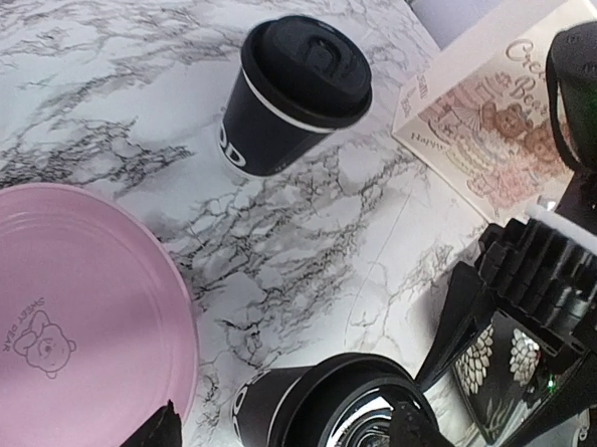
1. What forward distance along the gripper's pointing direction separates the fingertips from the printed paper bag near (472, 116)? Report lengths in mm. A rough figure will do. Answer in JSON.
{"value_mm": 275}
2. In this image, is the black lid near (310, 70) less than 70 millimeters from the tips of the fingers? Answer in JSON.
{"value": false}
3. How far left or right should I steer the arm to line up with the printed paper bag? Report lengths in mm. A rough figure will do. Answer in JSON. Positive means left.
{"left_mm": -203}
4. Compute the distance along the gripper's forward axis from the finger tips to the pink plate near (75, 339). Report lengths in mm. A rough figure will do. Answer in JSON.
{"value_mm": 80}
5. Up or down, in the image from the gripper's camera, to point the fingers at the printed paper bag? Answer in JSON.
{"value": "up"}
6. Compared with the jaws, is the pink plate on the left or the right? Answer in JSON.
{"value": "left"}
